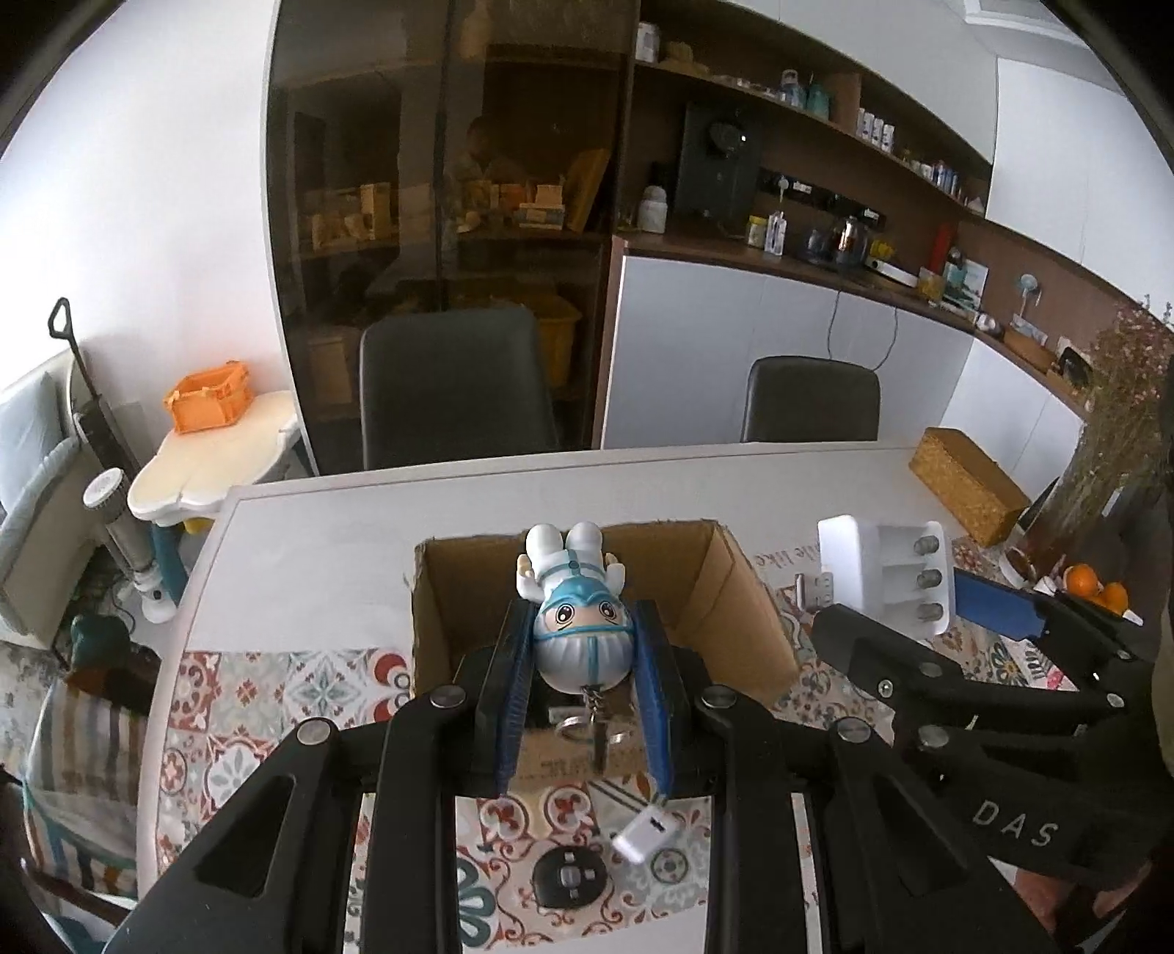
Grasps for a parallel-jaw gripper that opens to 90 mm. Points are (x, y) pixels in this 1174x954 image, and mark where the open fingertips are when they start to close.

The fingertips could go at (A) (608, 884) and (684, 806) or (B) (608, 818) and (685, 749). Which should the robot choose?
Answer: A

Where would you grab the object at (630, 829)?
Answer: [[604, 862], [672, 812]]

